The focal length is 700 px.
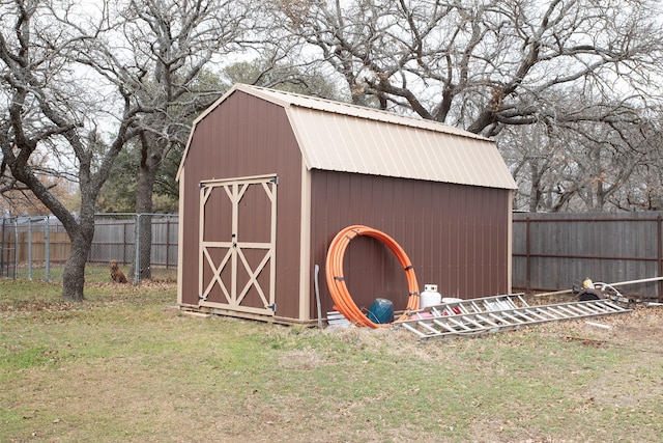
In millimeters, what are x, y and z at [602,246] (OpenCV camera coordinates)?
(5706, 524, 14727)

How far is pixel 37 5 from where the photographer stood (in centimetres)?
1238

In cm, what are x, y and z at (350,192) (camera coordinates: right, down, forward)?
(29, -44, 1059)

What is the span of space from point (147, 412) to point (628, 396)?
420cm

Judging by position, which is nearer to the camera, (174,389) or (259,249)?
(174,389)

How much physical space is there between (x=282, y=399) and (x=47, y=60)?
8883 mm

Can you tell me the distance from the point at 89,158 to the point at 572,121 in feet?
35.8

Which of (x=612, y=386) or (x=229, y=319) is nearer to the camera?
(x=612, y=386)

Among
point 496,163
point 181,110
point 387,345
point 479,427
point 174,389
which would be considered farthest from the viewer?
point 181,110

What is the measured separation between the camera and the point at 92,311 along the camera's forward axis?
40.2ft

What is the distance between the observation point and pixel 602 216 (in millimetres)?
14758

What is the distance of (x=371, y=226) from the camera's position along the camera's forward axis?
1086 cm

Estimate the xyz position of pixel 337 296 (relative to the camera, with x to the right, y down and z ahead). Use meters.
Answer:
(0.08, 1.04, 9.74)

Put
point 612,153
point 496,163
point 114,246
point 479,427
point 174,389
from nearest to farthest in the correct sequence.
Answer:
point 479,427, point 174,389, point 496,163, point 612,153, point 114,246

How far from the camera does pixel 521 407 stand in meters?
5.91

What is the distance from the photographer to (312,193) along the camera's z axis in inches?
395

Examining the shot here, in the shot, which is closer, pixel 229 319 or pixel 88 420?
pixel 88 420

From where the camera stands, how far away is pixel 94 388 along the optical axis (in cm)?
655

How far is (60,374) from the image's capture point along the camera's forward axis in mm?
7148

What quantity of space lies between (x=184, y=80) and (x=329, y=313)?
34.0ft

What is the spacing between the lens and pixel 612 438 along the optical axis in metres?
5.12

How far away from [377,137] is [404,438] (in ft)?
22.4

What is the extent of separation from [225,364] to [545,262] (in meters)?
10.3
